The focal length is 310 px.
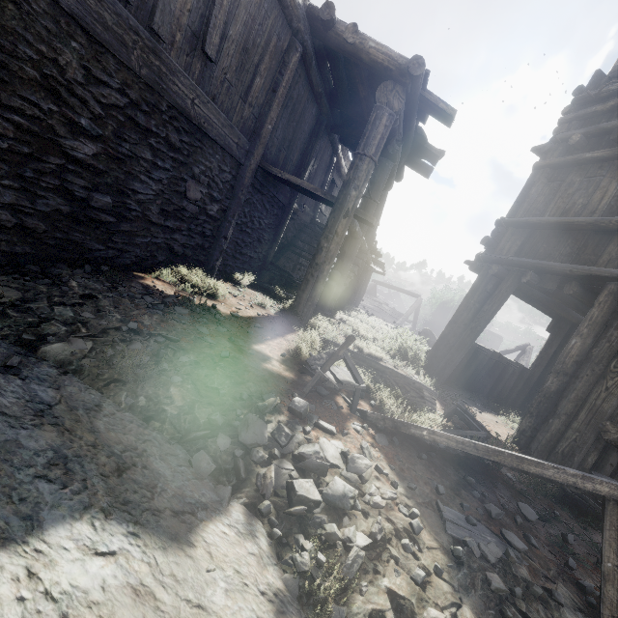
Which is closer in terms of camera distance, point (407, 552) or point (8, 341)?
point (407, 552)

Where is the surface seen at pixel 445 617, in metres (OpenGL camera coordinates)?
(0.73, -1.65, -1.66)

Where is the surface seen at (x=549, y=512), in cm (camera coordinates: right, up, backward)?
(235, -198, -301)

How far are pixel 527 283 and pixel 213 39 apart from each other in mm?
6360

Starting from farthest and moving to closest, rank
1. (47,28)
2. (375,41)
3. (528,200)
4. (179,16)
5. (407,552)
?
(528,200) > (375,41) > (179,16) > (47,28) > (407,552)

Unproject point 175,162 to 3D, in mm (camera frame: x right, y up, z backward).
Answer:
(-1883, 2060, -4352)

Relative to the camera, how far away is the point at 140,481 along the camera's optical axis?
1670 mm

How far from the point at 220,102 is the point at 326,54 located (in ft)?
12.7

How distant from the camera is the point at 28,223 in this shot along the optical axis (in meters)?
3.04

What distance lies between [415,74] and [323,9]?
81.2 inches

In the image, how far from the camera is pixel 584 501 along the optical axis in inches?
134

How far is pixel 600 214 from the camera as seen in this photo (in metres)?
5.26

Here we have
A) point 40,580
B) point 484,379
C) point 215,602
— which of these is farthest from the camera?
point 484,379

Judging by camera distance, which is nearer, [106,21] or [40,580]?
[40,580]

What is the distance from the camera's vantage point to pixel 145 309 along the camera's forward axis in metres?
3.36

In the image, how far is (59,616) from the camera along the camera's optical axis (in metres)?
1.03

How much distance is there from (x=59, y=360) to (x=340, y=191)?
4.89 meters

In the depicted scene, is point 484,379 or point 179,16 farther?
point 484,379

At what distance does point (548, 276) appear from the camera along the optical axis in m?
5.59

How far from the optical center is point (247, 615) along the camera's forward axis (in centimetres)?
131

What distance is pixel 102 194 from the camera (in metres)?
3.55

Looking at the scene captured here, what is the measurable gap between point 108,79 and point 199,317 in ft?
8.59

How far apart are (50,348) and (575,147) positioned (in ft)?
28.8
